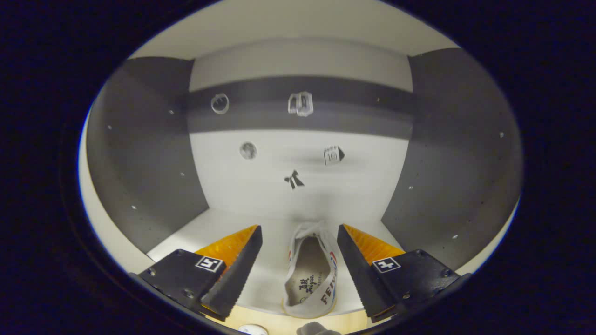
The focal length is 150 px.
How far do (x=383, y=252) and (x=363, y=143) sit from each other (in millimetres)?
273

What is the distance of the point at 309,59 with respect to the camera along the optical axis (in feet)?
0.76

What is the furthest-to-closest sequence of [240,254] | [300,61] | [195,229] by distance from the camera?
1. [195,229]
2. [300,61]
3. [240,254]

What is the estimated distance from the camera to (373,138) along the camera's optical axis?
0.30 metres

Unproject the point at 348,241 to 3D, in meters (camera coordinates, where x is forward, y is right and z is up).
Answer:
(0.121, 0.046, -0.076)

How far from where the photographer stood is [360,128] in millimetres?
292

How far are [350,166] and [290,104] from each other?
0.21 metres

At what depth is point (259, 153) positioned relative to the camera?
33.4 cm

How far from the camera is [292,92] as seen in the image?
269 millimetres

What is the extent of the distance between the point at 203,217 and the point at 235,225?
4.63 inches

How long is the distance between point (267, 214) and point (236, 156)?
207 mm

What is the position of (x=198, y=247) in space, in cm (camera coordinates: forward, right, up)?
(23.5, -23.0, -19.5)

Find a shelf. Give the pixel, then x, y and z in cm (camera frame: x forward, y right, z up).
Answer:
(219, 228), at (33.1, -21.7, -17.3)

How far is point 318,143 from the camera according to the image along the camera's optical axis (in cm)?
31.4

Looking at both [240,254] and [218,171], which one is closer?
[240,254]

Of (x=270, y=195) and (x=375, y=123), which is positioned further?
(x=270, y=195)

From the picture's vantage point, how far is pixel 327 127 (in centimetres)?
29.8

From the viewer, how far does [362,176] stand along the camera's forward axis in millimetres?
340
